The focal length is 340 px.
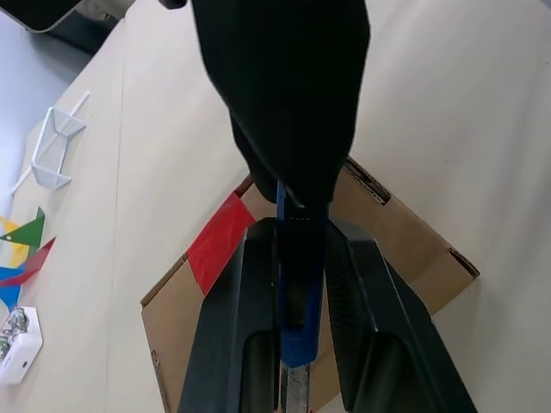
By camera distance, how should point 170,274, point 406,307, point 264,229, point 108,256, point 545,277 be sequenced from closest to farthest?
1. point 406,307
2. point 264,229
3. point 545,277
4. point 170,274
5. point 108,256

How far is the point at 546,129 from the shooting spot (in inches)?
5.71

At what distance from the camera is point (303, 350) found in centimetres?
9.9

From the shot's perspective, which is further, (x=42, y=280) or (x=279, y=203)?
(x=42, y=280)

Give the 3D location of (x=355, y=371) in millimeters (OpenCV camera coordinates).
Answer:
(15, 31, 63)

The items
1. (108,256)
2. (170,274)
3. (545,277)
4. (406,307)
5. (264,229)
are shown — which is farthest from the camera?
(108,256)

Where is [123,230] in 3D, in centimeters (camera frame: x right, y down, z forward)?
(-16.2, 2.4, 36.2)

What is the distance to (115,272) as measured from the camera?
0.339 m

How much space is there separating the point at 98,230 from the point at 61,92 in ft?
2.436

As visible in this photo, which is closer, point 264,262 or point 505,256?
point 264,262

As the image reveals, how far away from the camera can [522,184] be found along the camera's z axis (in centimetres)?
14.2

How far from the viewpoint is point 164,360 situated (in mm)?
163

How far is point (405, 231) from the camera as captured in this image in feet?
0.415

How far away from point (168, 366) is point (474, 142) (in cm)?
18.2

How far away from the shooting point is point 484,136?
16.0cm

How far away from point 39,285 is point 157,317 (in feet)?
1.282

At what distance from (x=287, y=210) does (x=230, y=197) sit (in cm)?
8.7

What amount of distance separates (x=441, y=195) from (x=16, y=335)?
471 mm

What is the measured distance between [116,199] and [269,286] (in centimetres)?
38.9

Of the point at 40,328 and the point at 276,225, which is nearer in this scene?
the point at 276,225

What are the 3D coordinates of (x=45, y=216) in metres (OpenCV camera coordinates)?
(-0.385, 0.015, 0.561)

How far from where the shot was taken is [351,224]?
0.311ft

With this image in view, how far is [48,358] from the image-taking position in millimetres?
362
